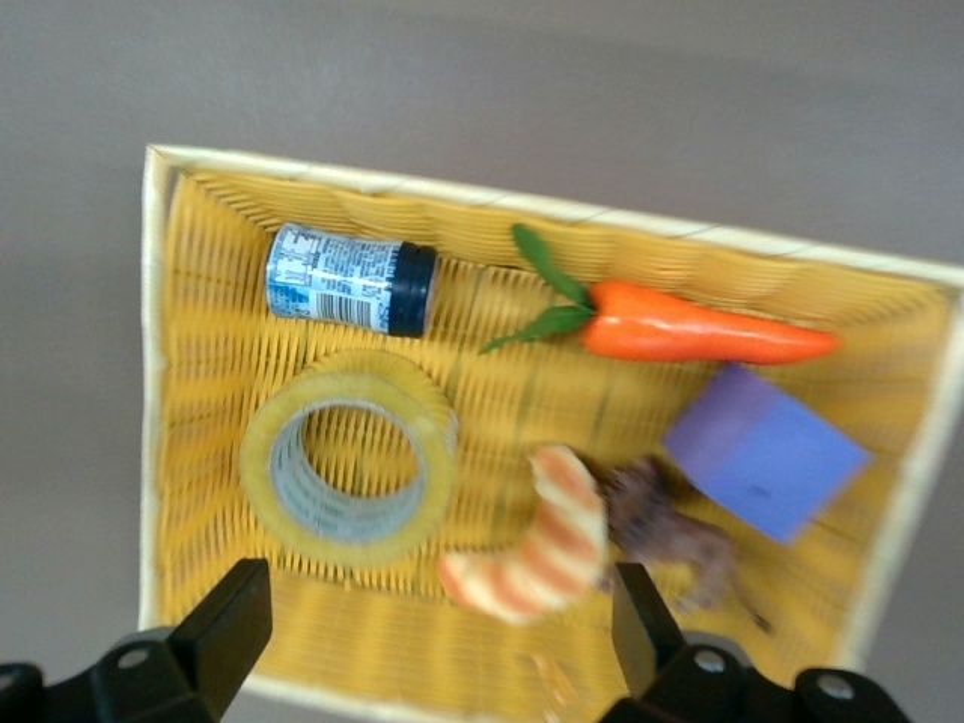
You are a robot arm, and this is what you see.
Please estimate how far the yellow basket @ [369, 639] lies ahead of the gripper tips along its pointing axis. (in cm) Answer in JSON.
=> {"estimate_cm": 16.0}
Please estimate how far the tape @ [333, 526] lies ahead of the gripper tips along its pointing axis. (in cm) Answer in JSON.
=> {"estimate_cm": 15.9}
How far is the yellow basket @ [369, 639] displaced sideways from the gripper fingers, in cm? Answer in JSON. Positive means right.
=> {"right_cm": -5.5}
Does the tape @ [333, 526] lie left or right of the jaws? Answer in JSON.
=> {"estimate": "left"}
